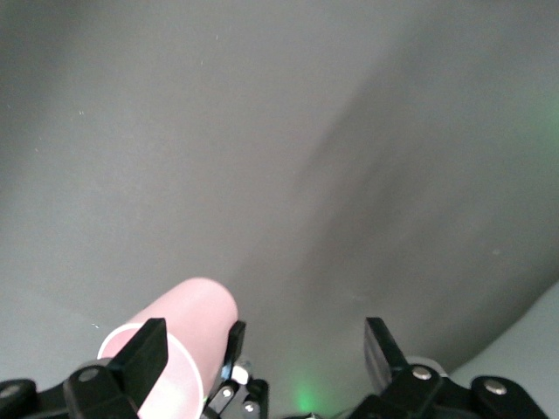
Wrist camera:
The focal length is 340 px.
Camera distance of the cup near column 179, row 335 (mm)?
182 mm

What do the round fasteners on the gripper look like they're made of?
Shiny metal

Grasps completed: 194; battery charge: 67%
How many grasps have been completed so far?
So far, 194 grasps have been completed.

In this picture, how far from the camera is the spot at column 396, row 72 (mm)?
525 mm

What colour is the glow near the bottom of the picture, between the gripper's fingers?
The glow is green.

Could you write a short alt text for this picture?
A black gripper reaches over a plain grey surface with a pink cup lying on its side.

